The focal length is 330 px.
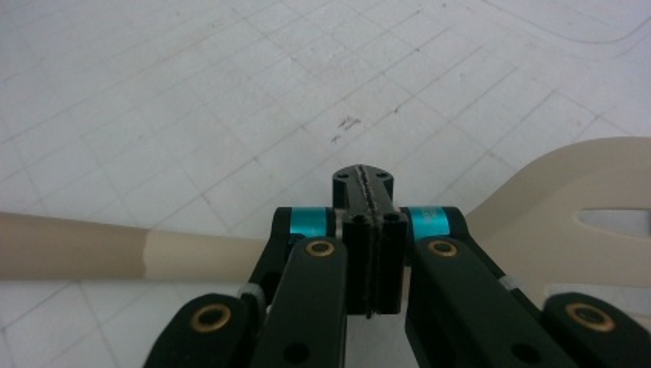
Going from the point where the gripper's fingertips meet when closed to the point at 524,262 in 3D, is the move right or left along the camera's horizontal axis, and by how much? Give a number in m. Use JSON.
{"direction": "right", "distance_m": 0.049}

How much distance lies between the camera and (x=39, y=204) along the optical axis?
12.5cm

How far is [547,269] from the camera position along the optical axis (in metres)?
0.094

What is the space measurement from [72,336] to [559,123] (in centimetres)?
19.1

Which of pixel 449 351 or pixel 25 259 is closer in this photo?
pixel 449 351

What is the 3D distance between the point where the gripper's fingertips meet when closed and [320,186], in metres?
0.017

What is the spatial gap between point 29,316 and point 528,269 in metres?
0.154

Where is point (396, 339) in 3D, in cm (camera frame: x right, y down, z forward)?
(2.1, 4.6, 9.8)

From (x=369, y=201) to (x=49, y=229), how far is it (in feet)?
0.329

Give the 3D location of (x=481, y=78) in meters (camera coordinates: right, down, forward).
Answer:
(0.070, -0.047, 0.149)

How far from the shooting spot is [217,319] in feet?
0.180

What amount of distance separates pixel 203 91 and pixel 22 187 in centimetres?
8.0

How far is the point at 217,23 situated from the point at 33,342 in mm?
156

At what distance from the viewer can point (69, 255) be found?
0.107 meters

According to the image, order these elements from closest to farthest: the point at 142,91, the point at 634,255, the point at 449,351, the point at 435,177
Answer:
1. the point at 449,351
2. the point at 634,255
3. the point at 435,177
4. the point at 142,91

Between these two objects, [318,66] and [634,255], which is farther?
[318,66]

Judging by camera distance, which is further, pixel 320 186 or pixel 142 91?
pixel 142 91

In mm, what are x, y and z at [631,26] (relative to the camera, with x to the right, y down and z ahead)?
(150, -77, 163)

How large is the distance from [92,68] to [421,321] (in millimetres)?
184

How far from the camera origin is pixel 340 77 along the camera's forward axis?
153 mm

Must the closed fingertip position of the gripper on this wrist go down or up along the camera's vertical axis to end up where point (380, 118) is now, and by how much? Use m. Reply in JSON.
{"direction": "up", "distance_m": 0.034}

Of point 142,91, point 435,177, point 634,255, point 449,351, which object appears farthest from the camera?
point 142,91

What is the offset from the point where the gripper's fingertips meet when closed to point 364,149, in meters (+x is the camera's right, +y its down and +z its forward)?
(0.007, -0.020, 0.020)

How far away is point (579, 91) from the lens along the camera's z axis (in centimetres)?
14.4

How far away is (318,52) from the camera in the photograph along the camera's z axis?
0.162 metres

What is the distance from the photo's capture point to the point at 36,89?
0.156 meters

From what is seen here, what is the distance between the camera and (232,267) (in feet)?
0.312
